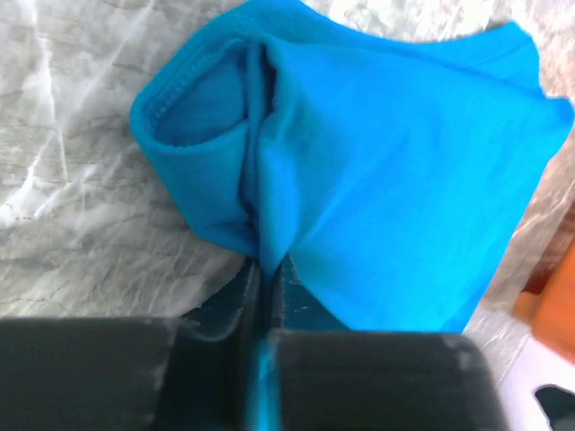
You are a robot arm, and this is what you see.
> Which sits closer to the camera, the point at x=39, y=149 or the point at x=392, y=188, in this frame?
the point at x=39, y=149
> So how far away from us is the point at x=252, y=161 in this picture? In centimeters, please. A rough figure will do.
12cm
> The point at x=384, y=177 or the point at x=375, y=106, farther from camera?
the point at x=384, y=177
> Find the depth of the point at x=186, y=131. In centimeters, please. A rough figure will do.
11cm
